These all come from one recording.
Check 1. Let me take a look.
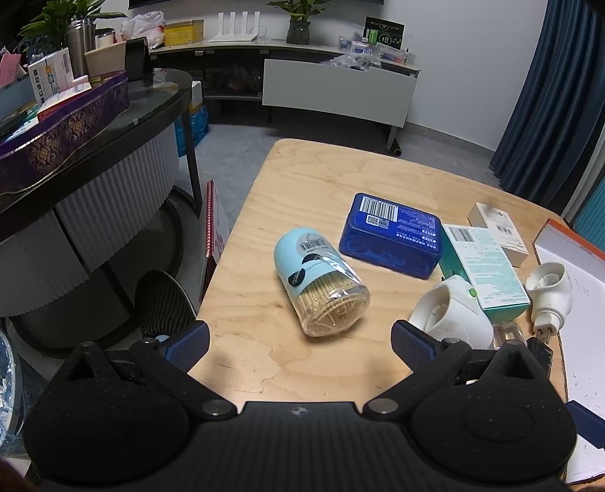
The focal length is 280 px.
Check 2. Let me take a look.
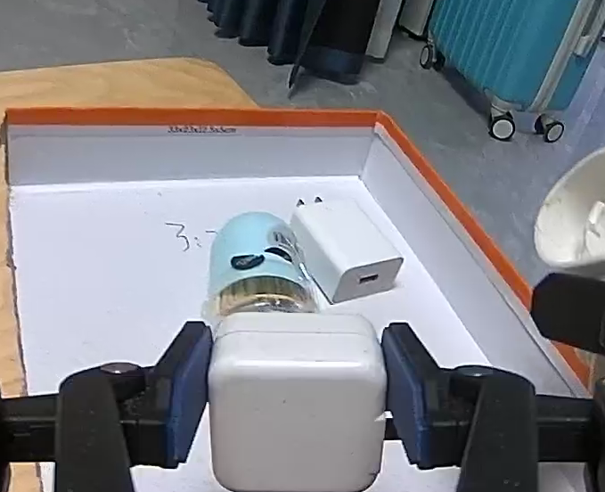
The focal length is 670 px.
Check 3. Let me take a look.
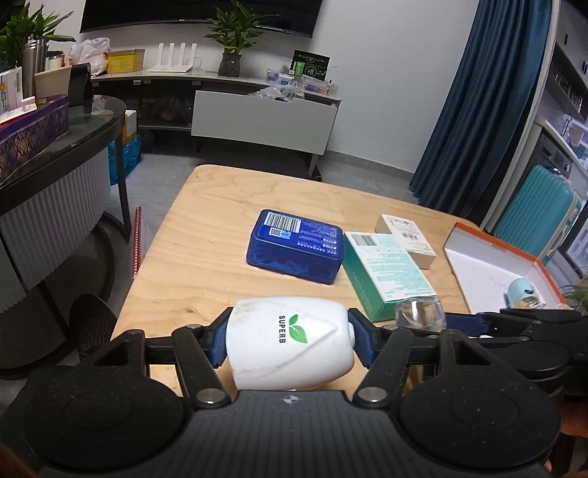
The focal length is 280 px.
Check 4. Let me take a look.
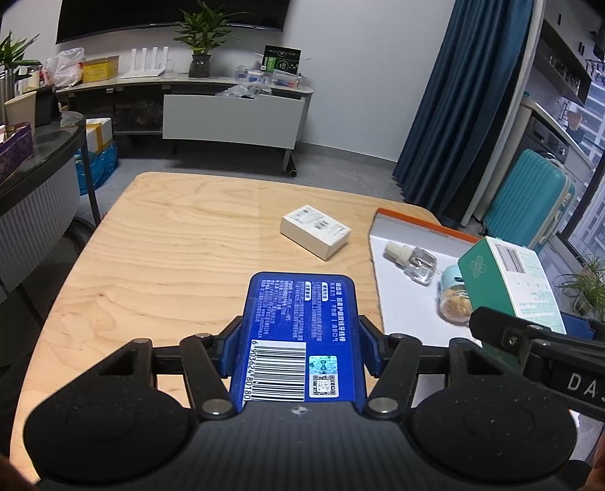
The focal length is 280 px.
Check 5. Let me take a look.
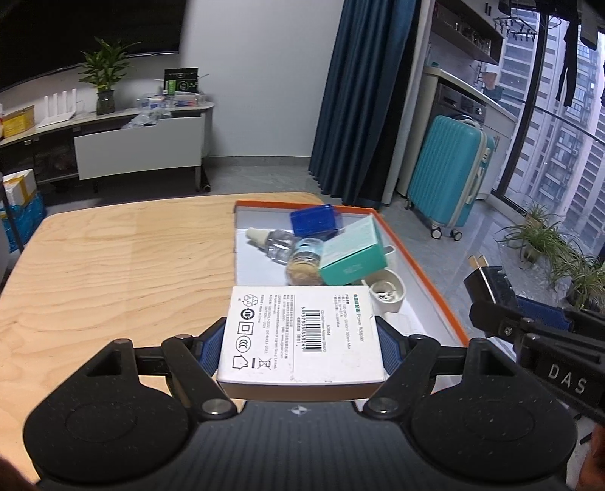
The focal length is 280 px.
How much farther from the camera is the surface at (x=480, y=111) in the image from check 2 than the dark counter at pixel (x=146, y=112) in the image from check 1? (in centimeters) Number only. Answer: 120.7
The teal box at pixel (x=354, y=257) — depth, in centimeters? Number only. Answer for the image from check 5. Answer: 29.1
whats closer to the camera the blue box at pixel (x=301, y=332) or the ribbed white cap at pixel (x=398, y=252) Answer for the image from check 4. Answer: blue box
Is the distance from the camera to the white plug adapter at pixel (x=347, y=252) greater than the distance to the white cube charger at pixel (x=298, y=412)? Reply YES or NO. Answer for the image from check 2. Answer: YES
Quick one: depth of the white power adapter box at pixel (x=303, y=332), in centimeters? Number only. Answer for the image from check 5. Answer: 12.9
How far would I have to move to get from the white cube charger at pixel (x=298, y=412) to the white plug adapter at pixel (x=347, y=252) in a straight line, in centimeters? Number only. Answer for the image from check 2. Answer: 21.2
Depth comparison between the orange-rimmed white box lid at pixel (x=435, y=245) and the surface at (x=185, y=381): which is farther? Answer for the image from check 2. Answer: orange-rimmed white box lid at pixel (x=435, y=245)
